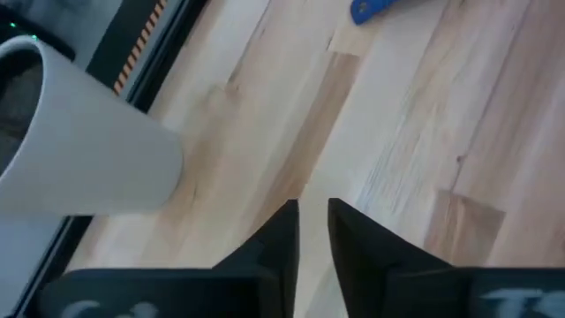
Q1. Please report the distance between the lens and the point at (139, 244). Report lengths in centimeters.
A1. about 29.5 centimeters

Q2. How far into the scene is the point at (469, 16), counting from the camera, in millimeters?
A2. about 219 millimeters

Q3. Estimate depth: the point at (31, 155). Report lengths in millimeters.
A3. about 172 millimeters

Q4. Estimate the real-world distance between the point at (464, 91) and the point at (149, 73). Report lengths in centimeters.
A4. about 32.2 centimeters

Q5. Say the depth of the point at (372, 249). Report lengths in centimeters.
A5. about 6.6 centimeters

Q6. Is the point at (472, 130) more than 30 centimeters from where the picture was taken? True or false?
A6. false

